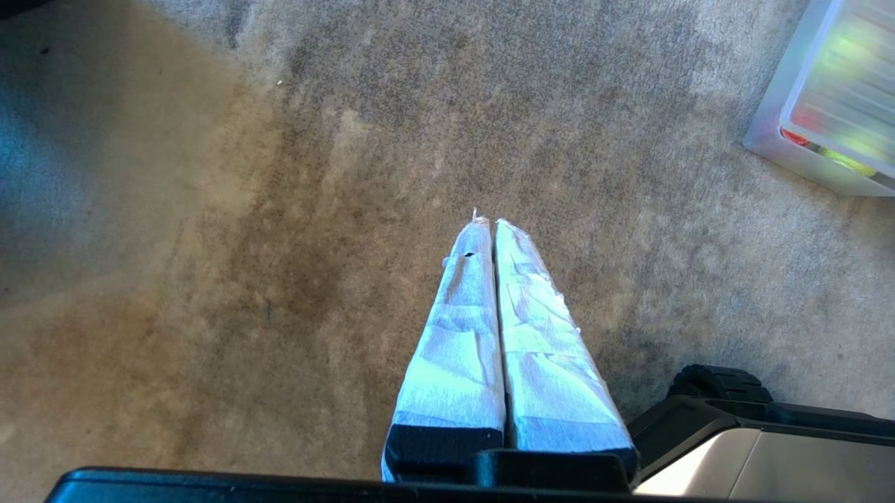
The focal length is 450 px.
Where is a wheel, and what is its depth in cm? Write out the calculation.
Pixel: (703, 381)
Endpoints: (674, 379), (763, 386)
Span in pixels = sqrt((763 - 674)^2 + (386 - 379)^2) = 89 px
Actual span ≈ 10.2 cm
Distance from the camera = focal length * actual span / span in pixels = 450 * 10.2 / 89 = 51.6 cm
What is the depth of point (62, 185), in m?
0.561
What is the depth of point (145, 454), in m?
0.574
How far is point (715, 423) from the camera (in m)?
0.342
